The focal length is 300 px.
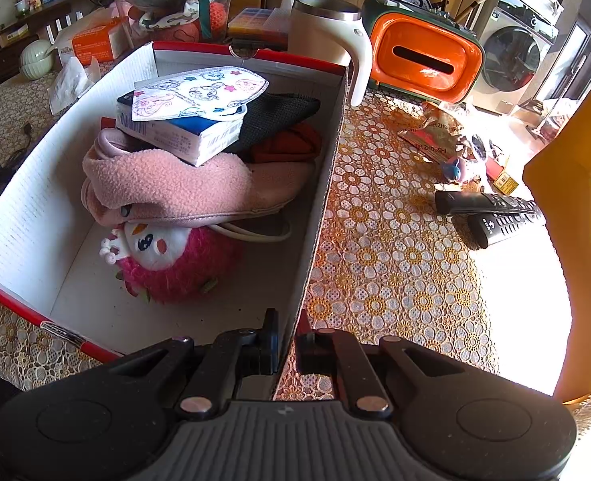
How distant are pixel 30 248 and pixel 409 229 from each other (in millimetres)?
341

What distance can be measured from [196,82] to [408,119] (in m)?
0.324

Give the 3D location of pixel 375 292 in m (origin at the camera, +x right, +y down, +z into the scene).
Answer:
(0.069, 0.044, 0.249)

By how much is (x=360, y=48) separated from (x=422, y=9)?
0.153m

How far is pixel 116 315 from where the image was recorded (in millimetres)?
202

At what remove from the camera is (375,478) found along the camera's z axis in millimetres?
36

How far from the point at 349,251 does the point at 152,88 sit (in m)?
0.205

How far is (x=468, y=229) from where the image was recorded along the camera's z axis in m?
0.299

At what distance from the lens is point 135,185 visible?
141 mm

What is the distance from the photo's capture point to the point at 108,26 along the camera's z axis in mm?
355

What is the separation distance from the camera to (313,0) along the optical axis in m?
0.304

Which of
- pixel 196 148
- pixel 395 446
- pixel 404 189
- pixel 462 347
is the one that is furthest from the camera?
pixel 404 189

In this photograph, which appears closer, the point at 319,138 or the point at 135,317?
the point at 135,317

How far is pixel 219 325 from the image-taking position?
21.3 centimetres

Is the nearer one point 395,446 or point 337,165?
point 395,446

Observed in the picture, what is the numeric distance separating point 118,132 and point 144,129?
0.084ft

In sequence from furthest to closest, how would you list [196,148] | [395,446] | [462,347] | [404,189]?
[404,189], [462,347], [196,148], [395,446]

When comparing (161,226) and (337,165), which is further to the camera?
(337,165)

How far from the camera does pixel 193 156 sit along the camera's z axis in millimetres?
161

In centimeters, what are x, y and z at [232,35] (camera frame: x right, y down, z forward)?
(-10.5, -35.4, 42.1)

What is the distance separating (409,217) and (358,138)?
11.9 cm

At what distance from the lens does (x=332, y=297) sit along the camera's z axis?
24.2cm

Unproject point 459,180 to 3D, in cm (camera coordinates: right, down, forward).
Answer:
(19.6, -7.2, 31.5)
